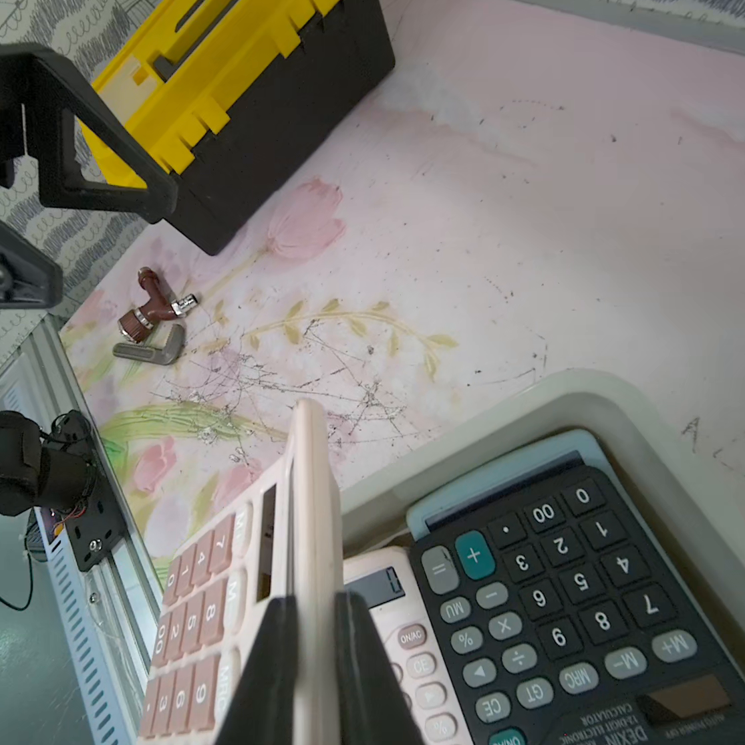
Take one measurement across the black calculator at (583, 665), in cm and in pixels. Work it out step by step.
True size ≈ 12.0 cm
Opposite edges: (473, 736), (691, 598)
Apparent size = √((691 − 473)² + (736 − 598)²) = 258 px
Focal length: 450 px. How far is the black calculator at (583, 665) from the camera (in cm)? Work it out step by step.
Distance = focal length × true size ÷ apparent size = 450 × 12.0 ÷ 258 = 20.9 cm
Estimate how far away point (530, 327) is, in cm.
38.5
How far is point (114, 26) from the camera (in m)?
0.570
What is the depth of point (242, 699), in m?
0.066
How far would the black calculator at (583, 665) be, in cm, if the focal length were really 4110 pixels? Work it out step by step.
Distance = focal length × true size ÷ apparent size = 4110 × 12.0 ÷ 258 = 191.2 cm
